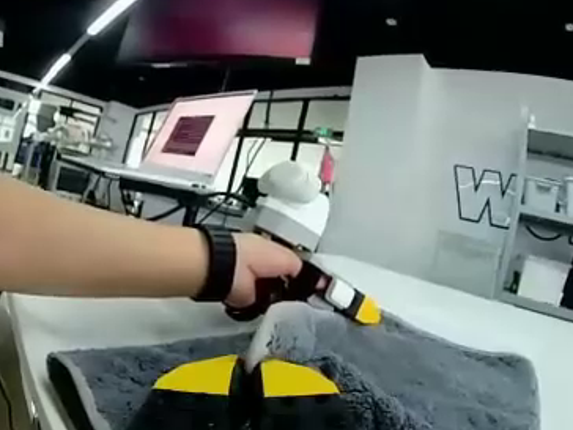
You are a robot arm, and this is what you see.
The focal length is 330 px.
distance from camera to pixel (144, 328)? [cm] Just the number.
24.0
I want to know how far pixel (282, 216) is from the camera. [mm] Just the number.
295
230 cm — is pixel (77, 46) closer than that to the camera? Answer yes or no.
no
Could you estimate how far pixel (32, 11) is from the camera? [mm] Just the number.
2801
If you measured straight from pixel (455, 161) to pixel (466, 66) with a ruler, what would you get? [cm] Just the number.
97.7
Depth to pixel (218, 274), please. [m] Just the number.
0.235
